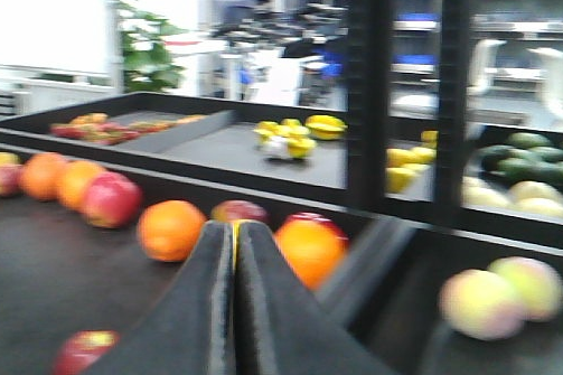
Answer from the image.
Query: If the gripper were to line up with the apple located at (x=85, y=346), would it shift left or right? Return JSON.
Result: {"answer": "left"}
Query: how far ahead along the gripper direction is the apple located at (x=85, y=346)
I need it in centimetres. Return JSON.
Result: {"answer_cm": 29.3}
